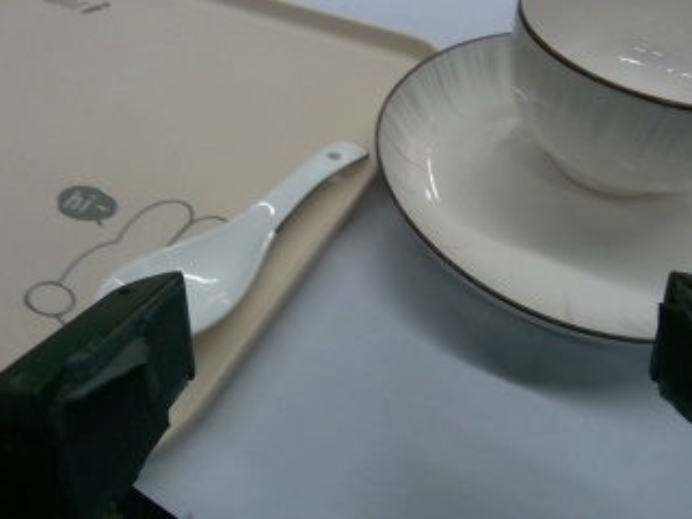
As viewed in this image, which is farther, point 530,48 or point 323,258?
point 323,258

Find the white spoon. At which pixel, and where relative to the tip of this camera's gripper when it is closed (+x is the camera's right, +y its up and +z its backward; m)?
[236,243], offset (-0.060, 0.013, -0.079)

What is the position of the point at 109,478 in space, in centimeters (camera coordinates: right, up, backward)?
(-3.2, -3.0, -6.6)

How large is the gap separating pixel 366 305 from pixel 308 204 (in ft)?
0.19

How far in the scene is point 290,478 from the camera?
0.493 ft

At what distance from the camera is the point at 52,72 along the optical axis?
0.29 m

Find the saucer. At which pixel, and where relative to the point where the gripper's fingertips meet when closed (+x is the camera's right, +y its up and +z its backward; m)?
(485, 247), offset (0.040, 0.011, -0.077)

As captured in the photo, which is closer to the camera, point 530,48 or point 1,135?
point 530,48

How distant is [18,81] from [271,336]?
236mm

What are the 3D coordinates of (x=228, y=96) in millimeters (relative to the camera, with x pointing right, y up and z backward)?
(-65, 91, -268)

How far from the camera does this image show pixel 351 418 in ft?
0.53

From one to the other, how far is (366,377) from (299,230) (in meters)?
0.07

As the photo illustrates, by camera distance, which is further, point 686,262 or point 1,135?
point 1,135

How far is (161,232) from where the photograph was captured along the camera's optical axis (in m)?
0.21

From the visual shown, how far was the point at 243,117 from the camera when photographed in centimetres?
25.5

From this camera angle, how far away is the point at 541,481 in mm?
144

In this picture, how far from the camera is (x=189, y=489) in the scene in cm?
15.1

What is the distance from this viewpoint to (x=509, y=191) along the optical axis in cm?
20.8

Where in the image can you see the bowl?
(667, 98)

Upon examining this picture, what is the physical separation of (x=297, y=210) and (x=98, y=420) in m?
0.15
